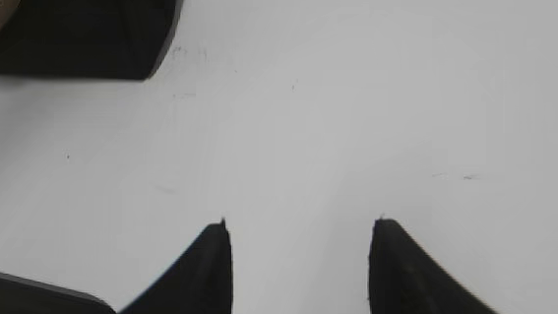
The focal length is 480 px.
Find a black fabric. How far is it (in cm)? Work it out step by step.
Location: (94, 14)
Edge pixels: (20, 6), (173, 12)
Size in the image = sqrt((173 - 20)^2 + (12 - 6)^2) = 153 px
True size ≈ 12.9 cm
Distance = focal length * true size / size in the image = 480 * 12.9 / 153 = 40.5 cm
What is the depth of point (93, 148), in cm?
39.6
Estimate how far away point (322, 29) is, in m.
0.478
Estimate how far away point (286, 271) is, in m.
0.340
